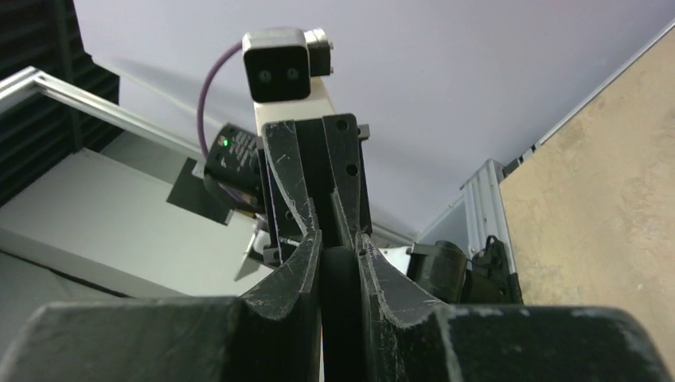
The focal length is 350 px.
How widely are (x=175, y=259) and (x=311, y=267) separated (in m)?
2.858

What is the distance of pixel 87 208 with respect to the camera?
2.635 m

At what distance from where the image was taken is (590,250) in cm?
40.9

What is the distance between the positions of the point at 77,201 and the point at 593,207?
324.1 centimetres

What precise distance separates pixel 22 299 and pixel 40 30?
179.9cm

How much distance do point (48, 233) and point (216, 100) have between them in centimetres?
247.9

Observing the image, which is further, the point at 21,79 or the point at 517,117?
the point at 21,79

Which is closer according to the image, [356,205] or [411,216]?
[356,205]

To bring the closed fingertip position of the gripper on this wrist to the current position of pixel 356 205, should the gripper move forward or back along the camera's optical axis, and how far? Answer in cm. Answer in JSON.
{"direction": "forward", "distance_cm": 4.4}

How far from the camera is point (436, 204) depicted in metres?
0.830

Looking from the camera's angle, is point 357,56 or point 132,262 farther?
point 132,262

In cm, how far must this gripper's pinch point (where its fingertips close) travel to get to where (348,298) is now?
3.9

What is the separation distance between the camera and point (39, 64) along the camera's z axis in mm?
2192

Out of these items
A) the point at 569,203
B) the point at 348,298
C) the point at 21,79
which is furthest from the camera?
the point at 21,79

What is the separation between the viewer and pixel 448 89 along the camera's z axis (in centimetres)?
62.0

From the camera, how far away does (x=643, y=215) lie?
0.366 metres

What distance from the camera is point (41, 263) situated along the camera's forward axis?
8.356 feet

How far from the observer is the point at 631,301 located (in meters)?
0.342

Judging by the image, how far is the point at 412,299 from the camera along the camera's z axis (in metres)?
0.088

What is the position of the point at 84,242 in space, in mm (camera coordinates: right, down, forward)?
(-1884, 338, 2482)

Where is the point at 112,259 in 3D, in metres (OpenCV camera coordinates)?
(-1.672, 0.462, 2.471)

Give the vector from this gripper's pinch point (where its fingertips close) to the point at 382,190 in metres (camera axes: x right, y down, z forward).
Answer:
(0.097, -0.039, 0.705)

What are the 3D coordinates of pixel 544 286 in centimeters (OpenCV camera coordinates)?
(26.3, 11.8, 44.9)

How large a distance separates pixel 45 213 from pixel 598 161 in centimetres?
326.4

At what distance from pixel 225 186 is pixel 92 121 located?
337.5 centimetres

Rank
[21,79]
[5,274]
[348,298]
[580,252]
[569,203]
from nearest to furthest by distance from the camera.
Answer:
[348,298]
[580,252]
[569,203]
[21,79]
[5,274]

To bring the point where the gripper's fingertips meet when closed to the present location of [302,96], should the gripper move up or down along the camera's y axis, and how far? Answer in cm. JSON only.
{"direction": "up", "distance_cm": 9.7}
